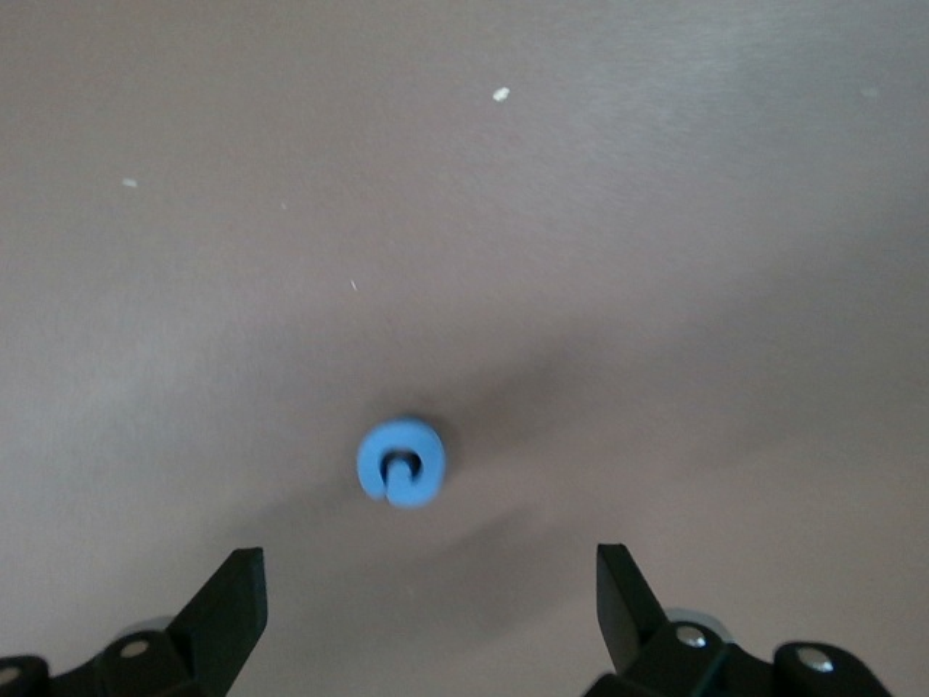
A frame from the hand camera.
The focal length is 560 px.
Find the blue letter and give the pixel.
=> (x=399, y=461)
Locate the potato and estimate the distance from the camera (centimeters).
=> I can't tell, because I don't see any potato.
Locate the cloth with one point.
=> No cloth in view, so I can't say.
